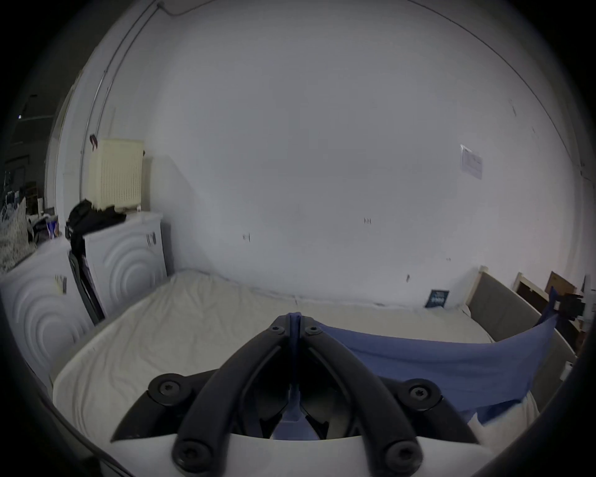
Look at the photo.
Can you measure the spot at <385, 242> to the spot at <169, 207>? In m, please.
I'd say 1.391 metres.
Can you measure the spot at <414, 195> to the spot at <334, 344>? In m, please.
I'd say 0.974 metres.
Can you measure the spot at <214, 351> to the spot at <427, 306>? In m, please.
I'd say 1.233 metres.
